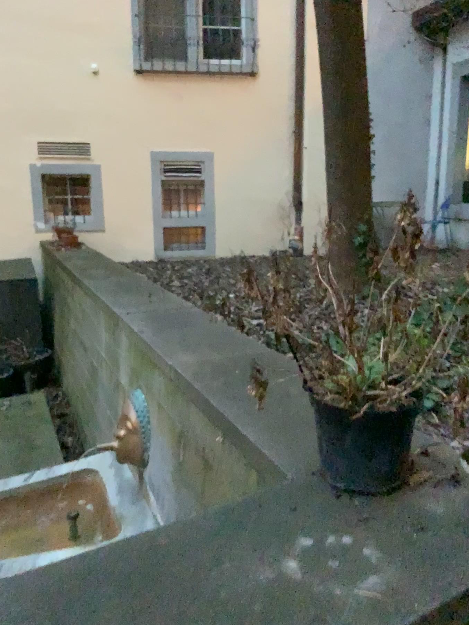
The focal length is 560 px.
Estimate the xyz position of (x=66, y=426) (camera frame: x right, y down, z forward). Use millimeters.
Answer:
(-1339, 909, 4484)

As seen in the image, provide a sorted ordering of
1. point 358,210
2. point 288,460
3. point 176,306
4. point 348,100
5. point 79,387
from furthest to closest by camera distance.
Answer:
point 79,387, point 358,210, point 348,100, point 176,306, point 288,460

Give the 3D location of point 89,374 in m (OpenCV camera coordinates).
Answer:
(-1.08, 0.46, 4.18)

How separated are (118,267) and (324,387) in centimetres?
349

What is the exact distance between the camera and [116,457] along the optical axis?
115 inches

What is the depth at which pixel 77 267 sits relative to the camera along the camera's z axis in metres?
4.72

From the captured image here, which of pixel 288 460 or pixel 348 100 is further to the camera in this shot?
pixel 348 100

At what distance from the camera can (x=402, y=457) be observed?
4.42 ft

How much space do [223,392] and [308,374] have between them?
2.16 feet

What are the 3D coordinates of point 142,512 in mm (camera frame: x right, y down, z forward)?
(-433, 938, 2647)

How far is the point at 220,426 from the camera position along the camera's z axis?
1.81 metres

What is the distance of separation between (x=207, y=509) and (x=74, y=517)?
1.22 meters

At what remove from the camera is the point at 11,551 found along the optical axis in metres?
2.57

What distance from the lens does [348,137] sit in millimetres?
3931

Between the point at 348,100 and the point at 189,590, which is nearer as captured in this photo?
the point at 189,590

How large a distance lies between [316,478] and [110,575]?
22.1 inches

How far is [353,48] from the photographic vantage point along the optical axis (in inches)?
148

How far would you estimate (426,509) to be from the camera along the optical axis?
1240 millimetres

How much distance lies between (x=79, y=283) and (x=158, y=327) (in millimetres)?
1757

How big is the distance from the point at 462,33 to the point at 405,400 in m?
3.51

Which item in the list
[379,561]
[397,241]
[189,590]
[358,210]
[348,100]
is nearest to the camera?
[189,590]

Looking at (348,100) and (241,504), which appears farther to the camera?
(348,100)

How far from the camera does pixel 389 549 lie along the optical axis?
43.7 inches
